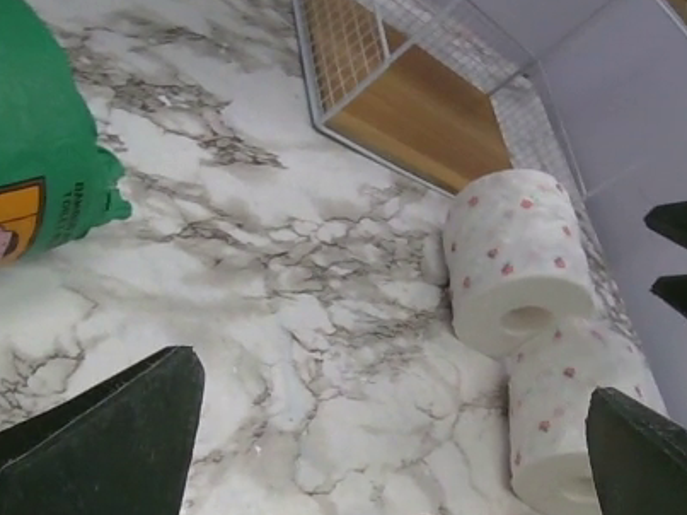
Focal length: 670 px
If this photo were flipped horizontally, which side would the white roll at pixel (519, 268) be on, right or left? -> left
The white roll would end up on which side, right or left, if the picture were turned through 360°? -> right
